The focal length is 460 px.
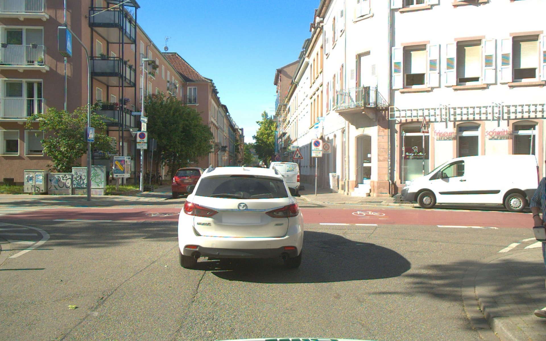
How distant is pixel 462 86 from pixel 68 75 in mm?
21087

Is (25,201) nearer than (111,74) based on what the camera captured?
Yes

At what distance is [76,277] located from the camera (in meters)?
6.08

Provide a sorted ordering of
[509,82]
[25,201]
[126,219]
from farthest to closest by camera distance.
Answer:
1. [509,82]
2. [25,201]
3. [126,219]

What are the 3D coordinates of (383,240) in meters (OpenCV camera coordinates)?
(2.18, 1.43, 9.42)

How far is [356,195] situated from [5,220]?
16173mm

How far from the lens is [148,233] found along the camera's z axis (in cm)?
1006

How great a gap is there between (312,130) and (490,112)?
20655 millimetres

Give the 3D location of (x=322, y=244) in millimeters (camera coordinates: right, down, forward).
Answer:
(875, 1434, 8968)

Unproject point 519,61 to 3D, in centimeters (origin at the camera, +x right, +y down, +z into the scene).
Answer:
(1101, -462, 2086)

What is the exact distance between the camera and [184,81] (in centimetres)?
6188

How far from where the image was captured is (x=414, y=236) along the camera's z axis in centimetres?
996

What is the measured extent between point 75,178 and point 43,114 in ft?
12.3

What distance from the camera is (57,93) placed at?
85.3 feet

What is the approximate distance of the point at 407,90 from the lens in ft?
73.4

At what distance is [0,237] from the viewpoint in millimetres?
9124

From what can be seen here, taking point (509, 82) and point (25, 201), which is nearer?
point (25, 201)

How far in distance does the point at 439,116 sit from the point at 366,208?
25.8 feet

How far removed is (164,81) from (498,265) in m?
46.6

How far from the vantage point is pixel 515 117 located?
2078 centimetres

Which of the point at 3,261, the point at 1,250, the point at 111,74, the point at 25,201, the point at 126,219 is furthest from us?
the point at 111,74

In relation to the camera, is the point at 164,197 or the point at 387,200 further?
the point at 164,197

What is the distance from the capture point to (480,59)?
2145 cm
